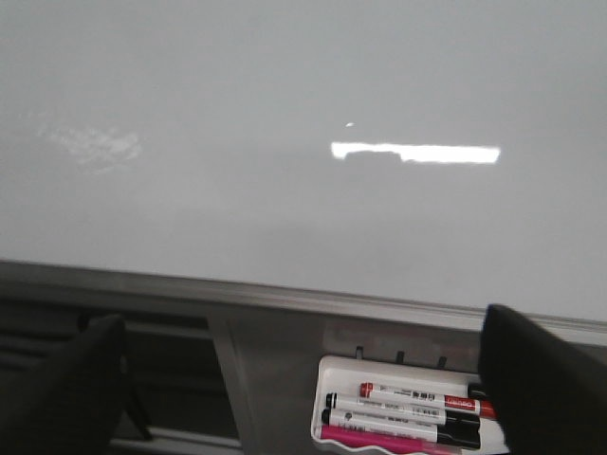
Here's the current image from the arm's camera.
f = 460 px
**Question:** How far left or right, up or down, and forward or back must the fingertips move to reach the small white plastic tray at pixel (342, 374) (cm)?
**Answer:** 3.9 to the right, 23.9 down, 28.0 forward

